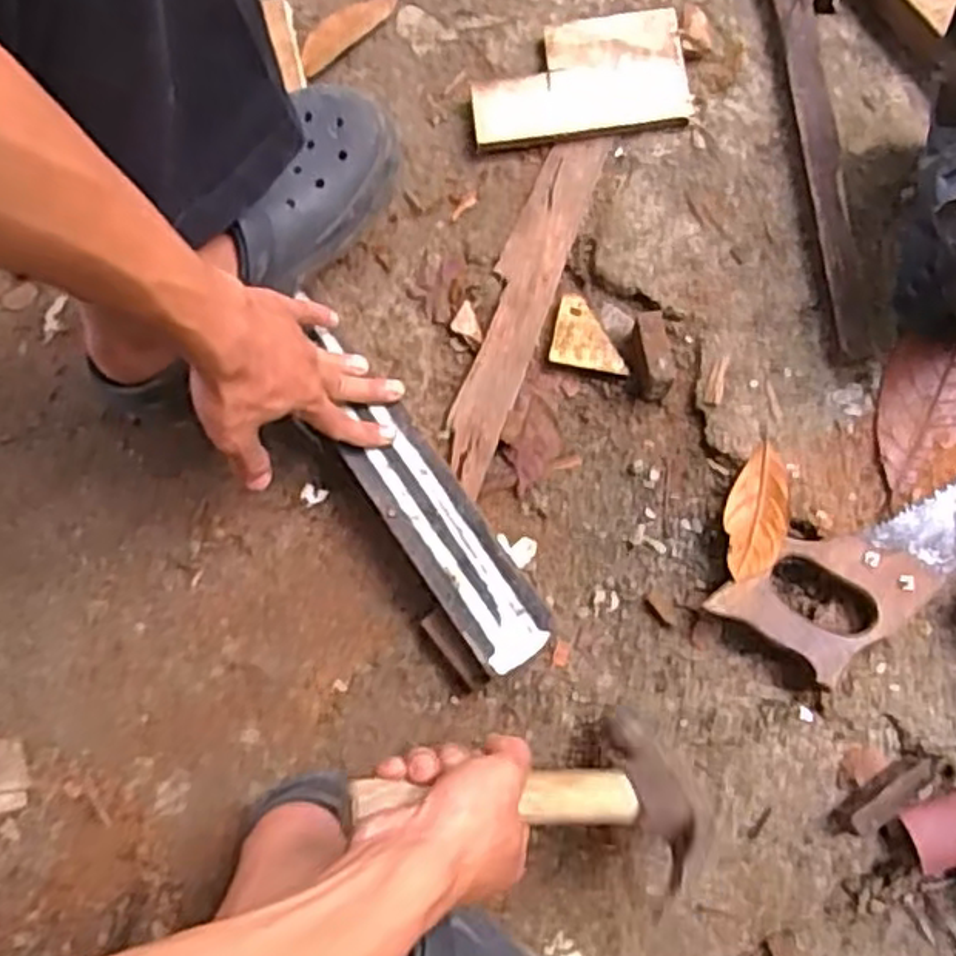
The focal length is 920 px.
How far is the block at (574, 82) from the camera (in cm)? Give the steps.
Endpoints: (470, 95), (684, 62)
Actual size ≈ 18.0 cm
Apparent size = √((684 - 470)² + (95 - 62)²) = 217 px
Depth = focal length × actual size / apparent size = 920 × 18.0 / 217 = 76.3 cm
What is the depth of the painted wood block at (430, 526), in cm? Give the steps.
Endpoints: (362, 408), (527, 663)
Actual size ≈ 20.8 cm
Apparent size = √((527 - 362)² + (663 - 408)²) = 304 px
Depth = focal length × actual size / apparent size = 920 × 20.8 / 304 = 62.9 cm
